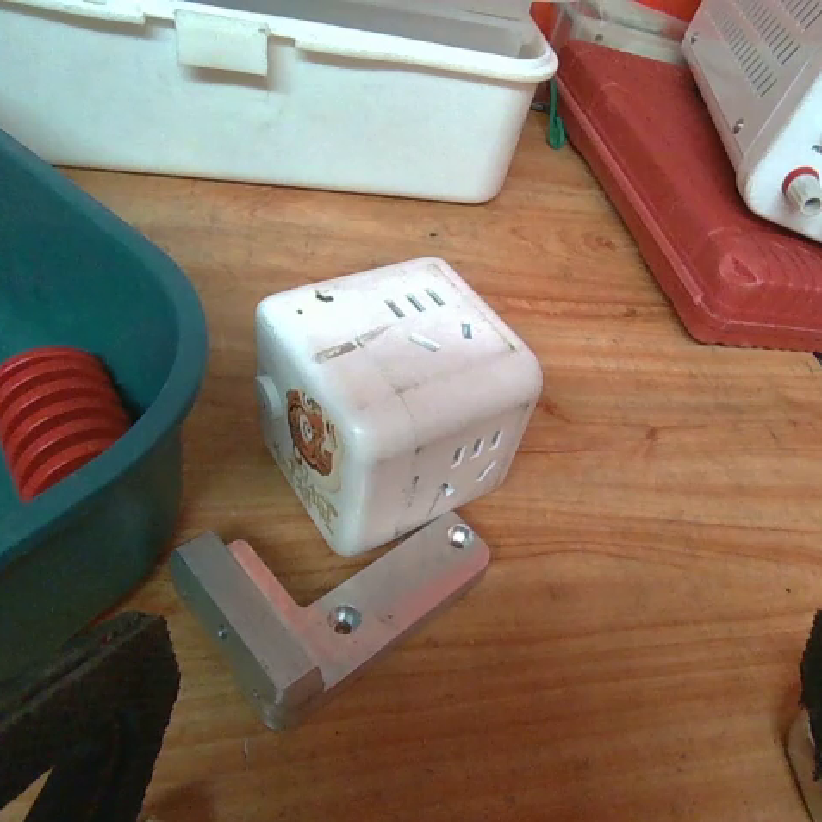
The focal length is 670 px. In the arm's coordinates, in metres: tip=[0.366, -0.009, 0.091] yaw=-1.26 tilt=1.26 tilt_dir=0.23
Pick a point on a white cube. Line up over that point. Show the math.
White cube: at (395, 397)
Going straight down, the gripper lands at: (408, 793)
Offset right in the picture ≈ -0.017 m
Offset up in the picture ≈ 0.067 m
Picture right, in the arm's axes = (cos(yaw), sin(yaw)) = (cos(-1.26), sin(-1.26)) = (0.306, -0.952)
Picture up, in the arm's axes = (-sin(yaw), cos(yaw)) = (0.952, 0.306)
Move = offset right × picture right + offset up × picture up = -0.017 × (0.306, -0.952) + 0.067 × (0.952, 0.306) = (0.059, 0.037) m
Target = tip + move = (0.366, -0.009) + (0.059, 0.037) = (0.425, 0.028) m
Distance to move = √(0.059² + 0.037²) = 0.070 m
Lined up already (within 0.02 m)? 0.070 ≥ 0.02, so no
